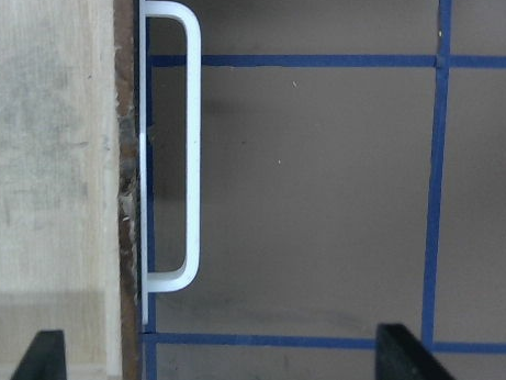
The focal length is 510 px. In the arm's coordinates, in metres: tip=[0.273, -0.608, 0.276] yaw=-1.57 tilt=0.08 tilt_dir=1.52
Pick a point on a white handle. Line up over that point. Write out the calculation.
White handle: at (168, 281)
Where the gripper would land: (218, 190)
Error right in the picture ~ -0.030 m
Error up in the picture ~ -0.031 m
Picture right, in the arm's axes = (cos(yaw), sin(yaw)) = (cos(-1.57), sin(-1.57)) = (0.001, -1.000)
Picture up, in the arm's axes = (-sin(yaw), cos(yaw)) = (1.000, 0.001)
Move = error right * picture right + error up * picture up = -0.030 * (0.001, -1.000) + (-0.031) * (1.000, 0.001) = (-0.031, 0.030) m
Goal = tip + move = (0.273, -0.608) + (-0.031, 0.030) = (0.242, -0.578) m
Length of the move = sqrt((-0.031)**2 + 0.030**2) = 0.043 m
Lined up before moving (within 0.02 m)? 0.043 >= 0.02, so no
